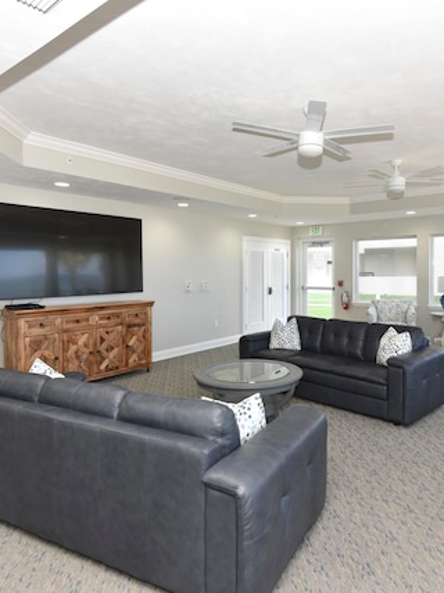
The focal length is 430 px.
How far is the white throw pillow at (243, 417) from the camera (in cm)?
218.2
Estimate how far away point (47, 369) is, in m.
2.85
